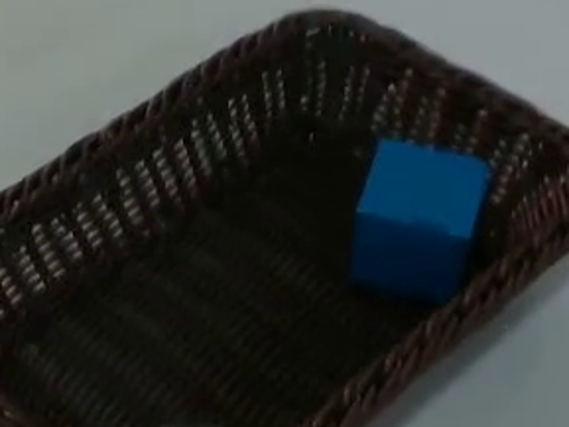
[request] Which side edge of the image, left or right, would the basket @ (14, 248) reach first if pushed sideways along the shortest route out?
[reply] left
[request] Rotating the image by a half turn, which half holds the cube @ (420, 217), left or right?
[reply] left
